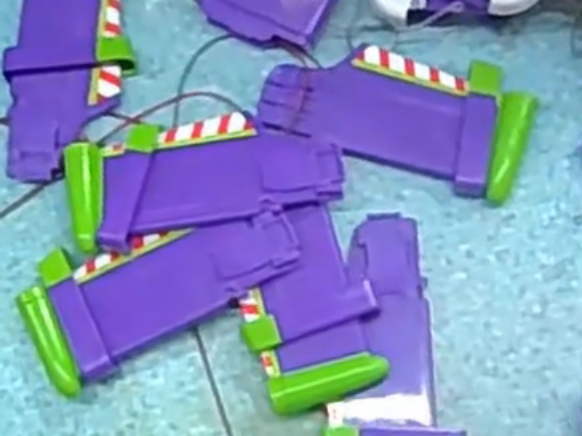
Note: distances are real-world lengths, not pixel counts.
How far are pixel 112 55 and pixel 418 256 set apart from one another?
0.13 meters

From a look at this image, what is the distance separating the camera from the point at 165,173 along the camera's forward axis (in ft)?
1.16

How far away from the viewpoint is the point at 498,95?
0.36 metres

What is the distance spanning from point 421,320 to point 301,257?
44 millimetres

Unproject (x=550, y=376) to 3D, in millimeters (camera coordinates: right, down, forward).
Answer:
(84, 51, 342)

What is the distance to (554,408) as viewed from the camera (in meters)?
0.34

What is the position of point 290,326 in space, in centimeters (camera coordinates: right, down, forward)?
(0.0, 3.5, 34.0)

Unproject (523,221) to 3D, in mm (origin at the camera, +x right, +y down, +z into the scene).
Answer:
(78, 1, 355)

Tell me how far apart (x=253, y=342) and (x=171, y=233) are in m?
0.05

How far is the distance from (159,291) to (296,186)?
0.06m

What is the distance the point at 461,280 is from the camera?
1.156ft

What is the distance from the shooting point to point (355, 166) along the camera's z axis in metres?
0.36

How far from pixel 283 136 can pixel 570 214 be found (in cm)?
10.0

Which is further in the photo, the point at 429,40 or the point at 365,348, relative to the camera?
the point at 429,40

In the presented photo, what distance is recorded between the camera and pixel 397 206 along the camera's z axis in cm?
36.1

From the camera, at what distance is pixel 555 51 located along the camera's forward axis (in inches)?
14.43

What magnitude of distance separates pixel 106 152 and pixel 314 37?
0.08 metres

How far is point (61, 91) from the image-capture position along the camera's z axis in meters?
0.37

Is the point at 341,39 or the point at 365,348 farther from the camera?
the point at 341,39

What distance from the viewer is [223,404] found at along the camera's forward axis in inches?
13.73
